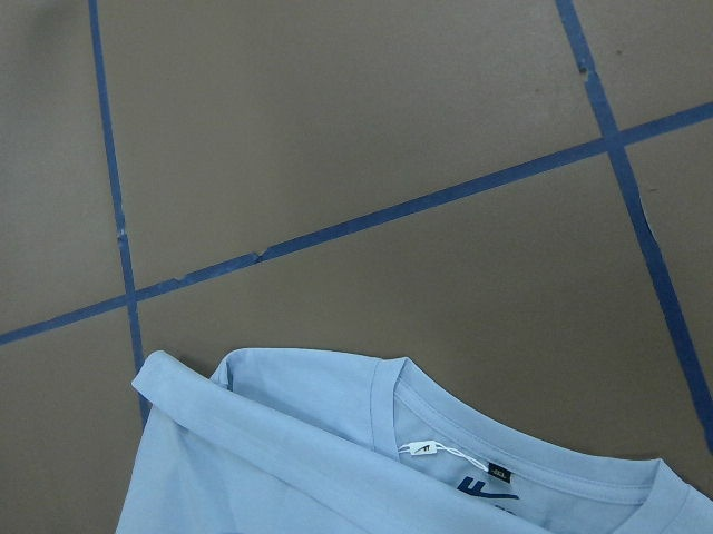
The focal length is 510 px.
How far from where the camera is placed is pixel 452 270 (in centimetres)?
35.4

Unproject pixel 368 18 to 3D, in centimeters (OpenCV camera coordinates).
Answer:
(0.8, -19.4, 40.4)

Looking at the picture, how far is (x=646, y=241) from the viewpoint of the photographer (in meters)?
0.316

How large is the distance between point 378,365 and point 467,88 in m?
0.207

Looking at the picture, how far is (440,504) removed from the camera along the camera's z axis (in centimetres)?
33.1

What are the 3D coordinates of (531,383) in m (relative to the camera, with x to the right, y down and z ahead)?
(0.111, 0.075, 0.328)

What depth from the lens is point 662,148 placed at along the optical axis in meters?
0.320

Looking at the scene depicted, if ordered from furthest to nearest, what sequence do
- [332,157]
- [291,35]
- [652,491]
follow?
1. [291,35]
2. [332,157]
3. [652,491]

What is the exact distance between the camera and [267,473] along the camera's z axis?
0.378 metres

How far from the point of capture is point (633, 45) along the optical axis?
334 mm

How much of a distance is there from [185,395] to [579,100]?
35.4cm

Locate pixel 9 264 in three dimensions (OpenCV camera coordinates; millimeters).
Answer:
(-339, -1, 499)

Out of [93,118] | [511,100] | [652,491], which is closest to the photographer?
[652,491]

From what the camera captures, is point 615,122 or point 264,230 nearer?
point 615,122

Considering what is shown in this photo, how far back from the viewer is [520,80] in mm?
356

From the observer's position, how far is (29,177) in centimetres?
50.8

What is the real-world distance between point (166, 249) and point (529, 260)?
0.963ft

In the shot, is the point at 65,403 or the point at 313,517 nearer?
the point at 313,517

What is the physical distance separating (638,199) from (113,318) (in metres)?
0.417

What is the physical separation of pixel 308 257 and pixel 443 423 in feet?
0.508

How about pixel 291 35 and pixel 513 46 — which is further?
pixel 291 35

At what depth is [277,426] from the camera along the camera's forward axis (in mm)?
378

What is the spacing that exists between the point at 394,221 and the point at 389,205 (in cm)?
1.3
